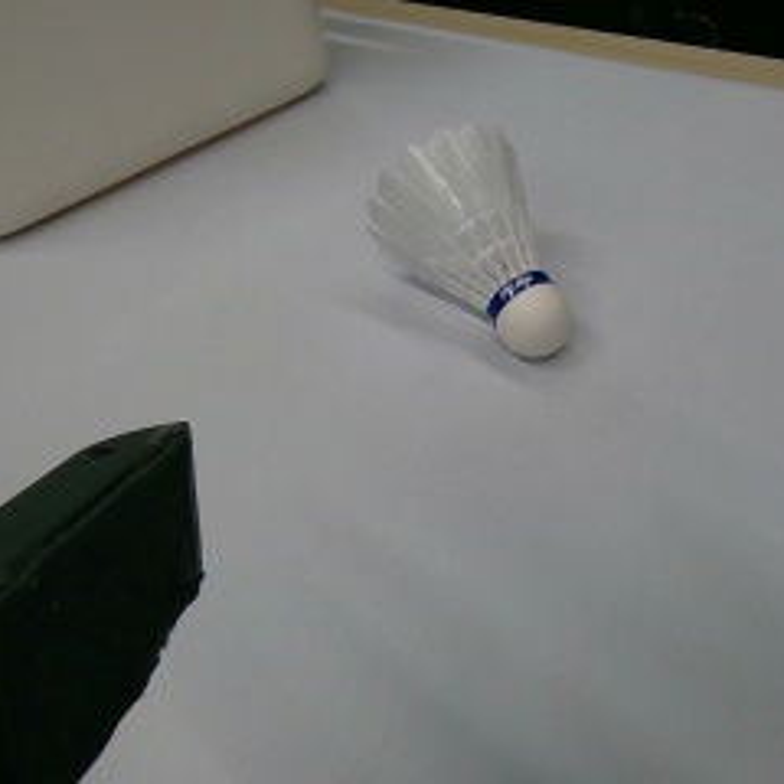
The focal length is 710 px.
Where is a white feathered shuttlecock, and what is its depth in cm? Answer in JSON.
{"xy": [475, 246], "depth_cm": 23.8}
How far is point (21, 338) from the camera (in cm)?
28.5
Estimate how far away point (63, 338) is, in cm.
28.2
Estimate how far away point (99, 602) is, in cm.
6.0
